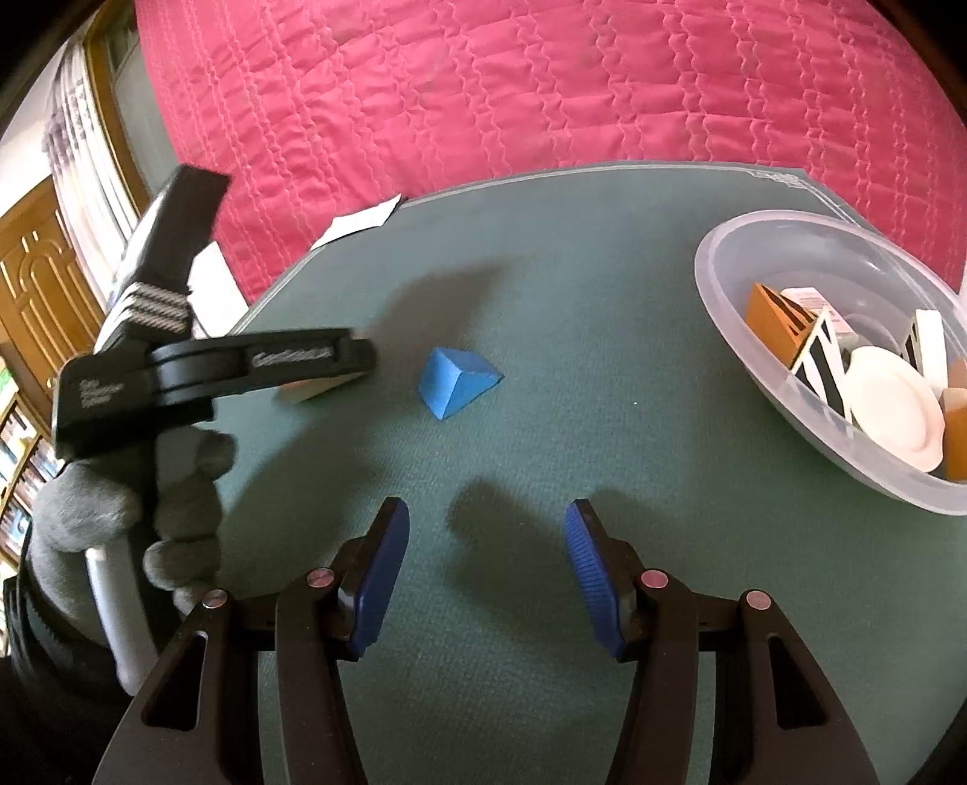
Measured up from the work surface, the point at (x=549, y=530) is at 0.0 centimetres.
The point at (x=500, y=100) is 12.2 centimetres above the work surface.
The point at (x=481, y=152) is 4.6 centimetres above the work surface.
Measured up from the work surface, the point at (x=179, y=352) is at 10.3 centimetres.
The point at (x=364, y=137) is 13.5 centimetres above the work surface.
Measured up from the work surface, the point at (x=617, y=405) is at 0.0 centimetres.
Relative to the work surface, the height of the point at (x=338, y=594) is 5.9 centimetres.
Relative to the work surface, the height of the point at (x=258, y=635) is 6.6 centimetres.
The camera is 12.6 centimetres above the work surface.
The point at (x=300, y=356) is 6.8 centimetres above the work surface.
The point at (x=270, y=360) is 7.6 centimetres above the work surface.
